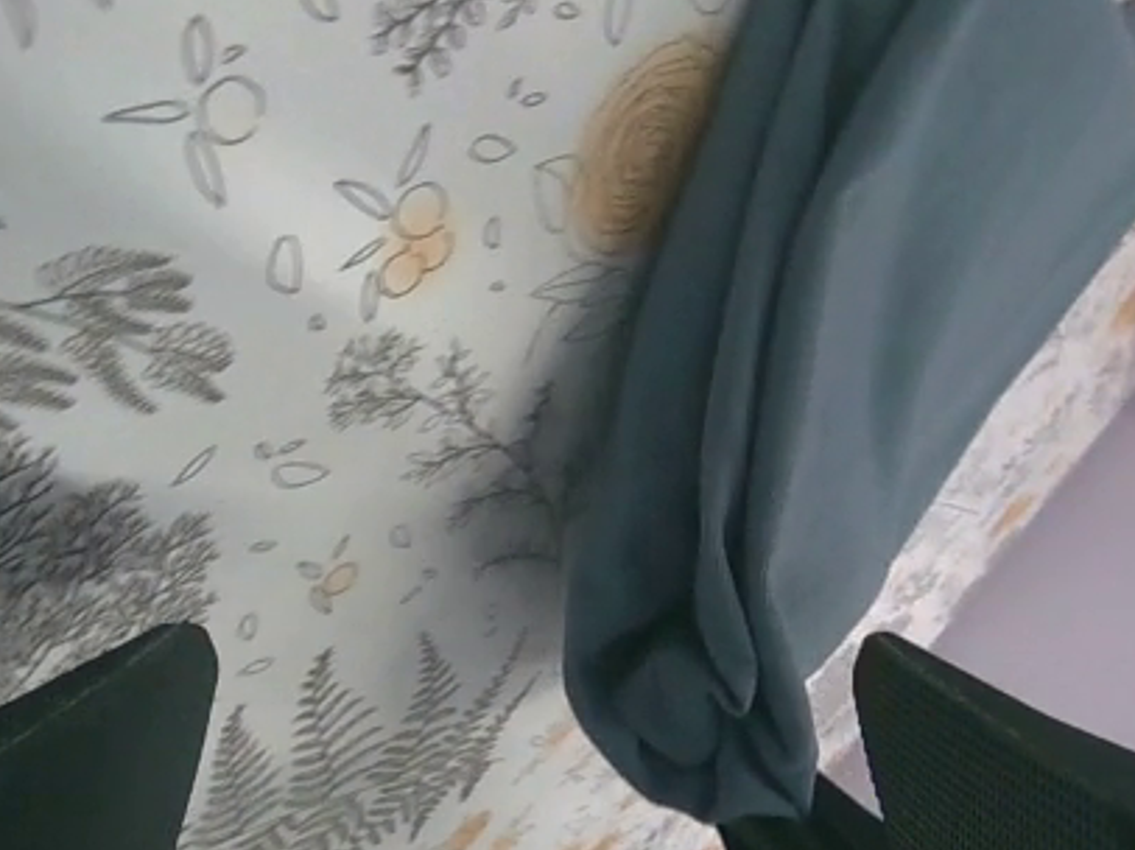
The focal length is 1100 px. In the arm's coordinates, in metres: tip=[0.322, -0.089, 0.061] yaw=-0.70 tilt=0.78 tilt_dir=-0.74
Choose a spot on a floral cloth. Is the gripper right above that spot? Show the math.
Floral cloth: at (160, 211)
Spot straight below the gripper: (308, 454)
Offset right in the picture ≈ -0.012 m
Offset up in the picture ≈ 0.051 m
Picture right, in the arm's axes = (cos(yaw), sin(yaw)) = (cos(-0.70), sin(-0.70)) = (0.765, -0.644)
Picture up, in the arm's axes = (-sin(yaw), cos(yaw)) = (0.644, 0.765)
Move = offset right × picture right + offset up × picture up = -0.012 × (0.765, -0.644) + 0.051 × (0.644, 0.765) = (0.024, 0.047) m
New position = tip + move = (0.322, -0.089) + (0.024, 0.047) = (0.346, -0.042) m
Length of the move = √(0.024² + 0.047²) = 0.053 m
Lined up (within 0.02 m)? 0.053 ≥ 0.02, so no
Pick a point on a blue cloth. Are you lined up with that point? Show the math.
Blue cloth: at (943, 127)
Spot straight below the gripper: (308, 454)
Offset right in the picture ≈ 0.136 m
Offset up in the picture ≈ 0.008 m
Picture right, in the arm's axes = (cos(yaw), sin(yaw)) = (cos(-0.70), sin(-0.70)) = (0.765, -0.644)
Picture up, in the arm's axes = (-sin(yaw), cos(yaw)) = (0.644, 0.765)
Move = offset right × picture right + offset up × picture up = 0.136 × (0.765, -0.644) + 0.008 × (0.644, 0.765) = (0.109, -0.081) m
New position = tip + move = (0.322, -0.089) + (0.109, -0.081) = (0.431, -0.170) m
Length of the move = √(0.109² + (-0.081)²) = 0.136 m
Lined up (within 0.02 m)? 0.136 ≥ 0.02, so no
